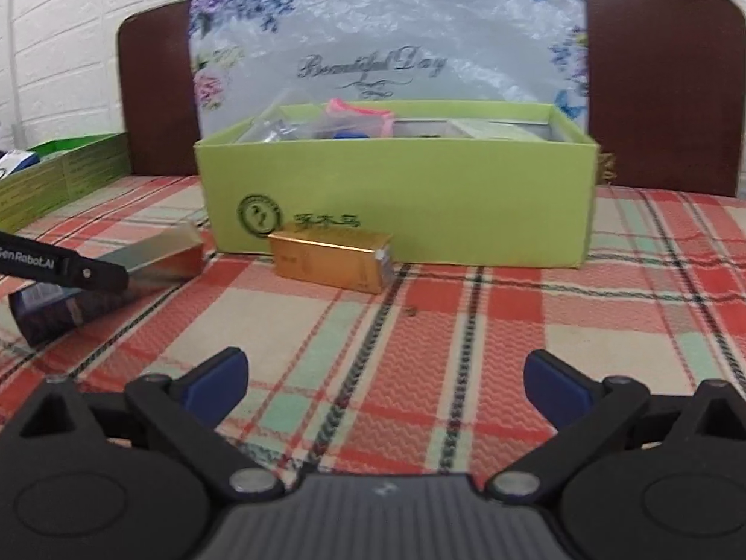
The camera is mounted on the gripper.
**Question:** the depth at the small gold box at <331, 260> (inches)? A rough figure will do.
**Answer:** 11 in

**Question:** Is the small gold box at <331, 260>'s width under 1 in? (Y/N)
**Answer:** N

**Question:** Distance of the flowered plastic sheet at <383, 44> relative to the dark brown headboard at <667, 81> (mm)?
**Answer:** 314 mm

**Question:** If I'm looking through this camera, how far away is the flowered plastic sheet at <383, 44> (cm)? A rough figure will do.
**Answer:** 45 cm

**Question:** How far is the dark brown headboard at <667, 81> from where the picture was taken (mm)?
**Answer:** 387 mm

